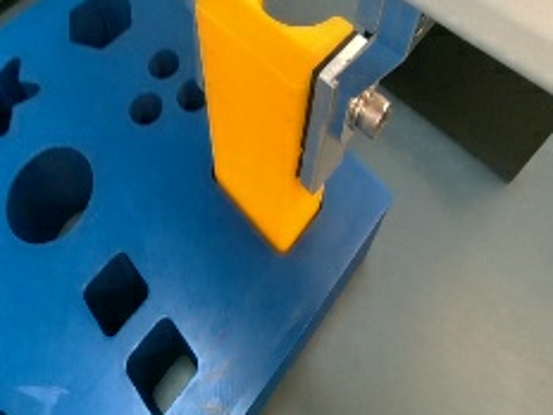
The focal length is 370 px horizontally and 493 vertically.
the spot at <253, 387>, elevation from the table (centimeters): 4.8
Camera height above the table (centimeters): 21.0
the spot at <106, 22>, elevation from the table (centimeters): 2.8
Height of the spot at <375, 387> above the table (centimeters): 0.0
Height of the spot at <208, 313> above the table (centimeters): 4.8
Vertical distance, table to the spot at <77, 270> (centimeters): 4.8
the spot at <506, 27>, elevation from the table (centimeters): 16.7
